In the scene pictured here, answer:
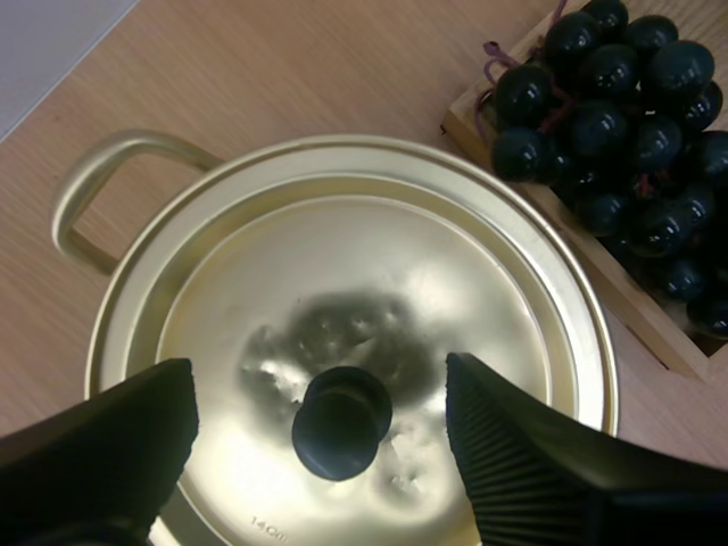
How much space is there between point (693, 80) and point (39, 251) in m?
0.29

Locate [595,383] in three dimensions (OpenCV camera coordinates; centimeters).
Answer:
(7.1, 3.6, 14.0)

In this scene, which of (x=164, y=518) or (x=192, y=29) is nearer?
(x=164, y=518)

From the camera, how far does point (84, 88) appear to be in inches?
8.63

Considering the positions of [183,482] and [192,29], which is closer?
[183,482]

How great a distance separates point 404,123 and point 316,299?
0.11m

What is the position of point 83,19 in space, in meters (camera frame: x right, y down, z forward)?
(-0.143, -0.125, 0.218)

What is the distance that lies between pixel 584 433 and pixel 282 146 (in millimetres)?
113

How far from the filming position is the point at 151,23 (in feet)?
0.71

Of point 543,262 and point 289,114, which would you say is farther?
point 289,114

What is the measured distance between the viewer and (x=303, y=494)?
14.5 cm

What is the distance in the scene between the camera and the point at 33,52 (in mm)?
220

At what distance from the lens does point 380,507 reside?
0.471ft

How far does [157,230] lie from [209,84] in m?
0.11

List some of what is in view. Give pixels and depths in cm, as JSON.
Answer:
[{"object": "seated lid", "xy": [342, 274], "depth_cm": 14.4}]

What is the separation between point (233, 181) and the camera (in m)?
0.14

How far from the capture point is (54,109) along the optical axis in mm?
220

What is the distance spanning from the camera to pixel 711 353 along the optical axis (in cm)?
18.7
